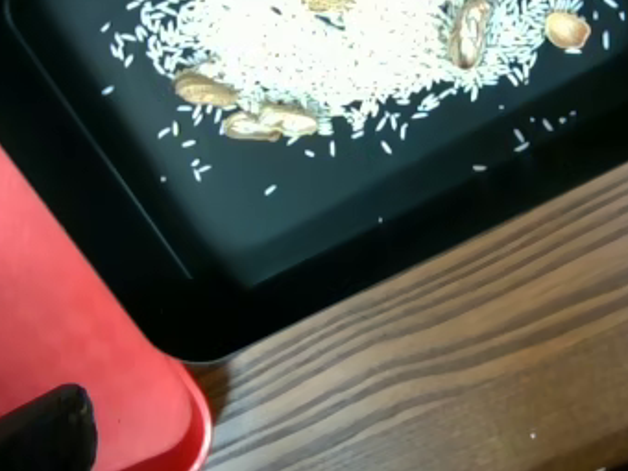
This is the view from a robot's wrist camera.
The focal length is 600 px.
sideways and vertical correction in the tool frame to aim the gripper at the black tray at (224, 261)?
Left 7.4 cm; down 7.4 cm
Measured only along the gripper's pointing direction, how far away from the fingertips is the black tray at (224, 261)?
Around 17.1 cm
